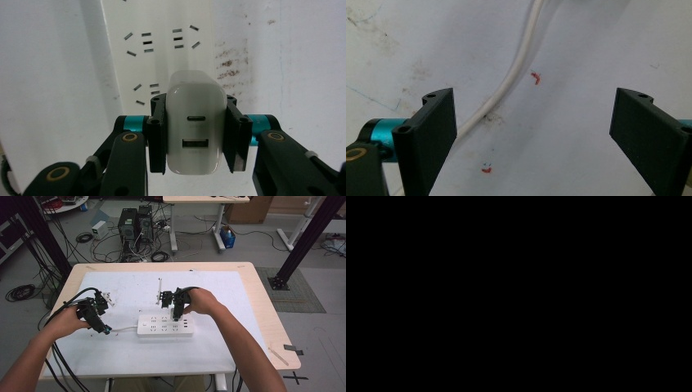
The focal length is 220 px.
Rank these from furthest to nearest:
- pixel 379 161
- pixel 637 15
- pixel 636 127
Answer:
pixel 637 15
pixel 636 127
pixel 379 161

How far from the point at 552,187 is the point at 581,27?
0.146 metres

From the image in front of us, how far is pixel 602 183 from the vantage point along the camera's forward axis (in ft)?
0.669

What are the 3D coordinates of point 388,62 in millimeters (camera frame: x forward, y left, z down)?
(198, 119, -32)

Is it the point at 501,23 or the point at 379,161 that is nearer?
the point at 379,161

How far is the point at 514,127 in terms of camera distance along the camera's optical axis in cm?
20.1

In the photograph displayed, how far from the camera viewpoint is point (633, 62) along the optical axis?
191 mm

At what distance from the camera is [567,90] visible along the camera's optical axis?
19.6cm

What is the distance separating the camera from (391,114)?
0.667 feet

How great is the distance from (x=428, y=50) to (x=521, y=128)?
4.28 inches

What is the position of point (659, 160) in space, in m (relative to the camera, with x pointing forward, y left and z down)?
(0.077, -0.049, 0.022)

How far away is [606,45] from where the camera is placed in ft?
0.625

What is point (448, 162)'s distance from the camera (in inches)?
8.12

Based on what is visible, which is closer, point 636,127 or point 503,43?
point 636,127

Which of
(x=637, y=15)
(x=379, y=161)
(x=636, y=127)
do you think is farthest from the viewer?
(x=637, y=15)

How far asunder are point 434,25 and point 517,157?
0.461 ft

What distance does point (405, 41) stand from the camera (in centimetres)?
19.5

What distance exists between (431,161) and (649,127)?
8.1 centimetres

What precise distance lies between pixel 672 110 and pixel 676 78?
0.028 meters

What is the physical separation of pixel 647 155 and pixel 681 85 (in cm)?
14.6

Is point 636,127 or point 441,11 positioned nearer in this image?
point 636,127

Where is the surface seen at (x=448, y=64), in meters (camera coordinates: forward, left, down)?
(0.196, 0.063, -0.030)

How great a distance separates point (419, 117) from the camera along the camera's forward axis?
3.00 inches
